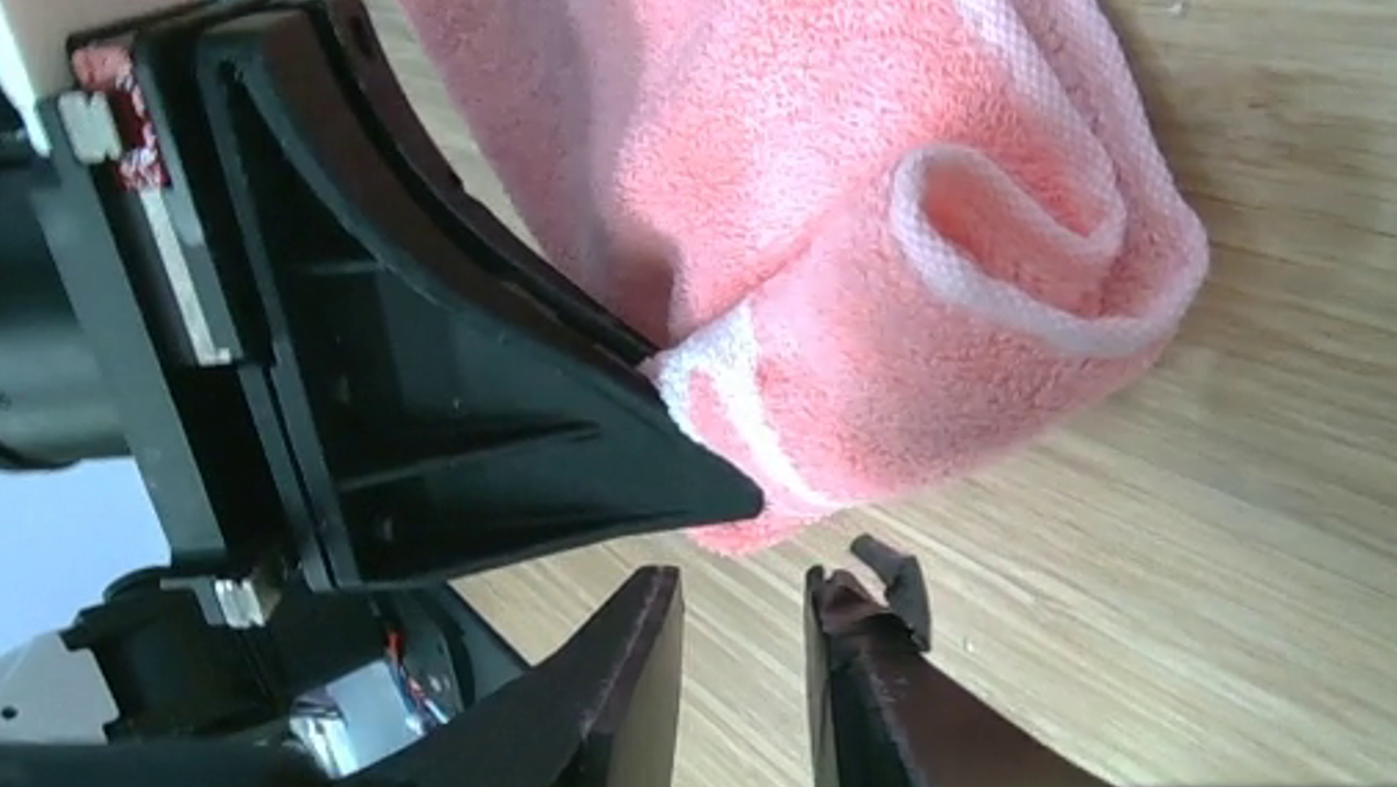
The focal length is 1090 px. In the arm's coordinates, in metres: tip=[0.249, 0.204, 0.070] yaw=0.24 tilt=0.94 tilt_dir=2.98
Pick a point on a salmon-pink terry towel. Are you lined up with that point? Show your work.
Salmon-pink terry towel: pixel (777, 56)
Spot straight below the gripper: (946, 489)
Gap right in the picture ≈ -0.041 m
Gap up in the picture ≈ 0.058 m
Picture right, in the arm's axes = (cos(yaw), sin(yaw)) = (cos(0.24), sin(0.24)) = (0.971, 0.238)
Picture up, in the arm's axes = (-sin(yaw), cos(yaw)) = (-0.238, 0.971)
Move = gap right · picture right + gap up · picture up = -0.041 · (0.971, 0.238) + 0.058 · (-0.238, 0.971) = (-0.054, 0.047) m
New position = tip + move = (0.249, 0.204) + (-0.054, 0.047) = (0.195, 0.251) m
Distance to move = √((-0.054)² + 0.047²) = 0.072 m
Lined up (within 0.02 m)? 0.072 ≥ 0.02, so no
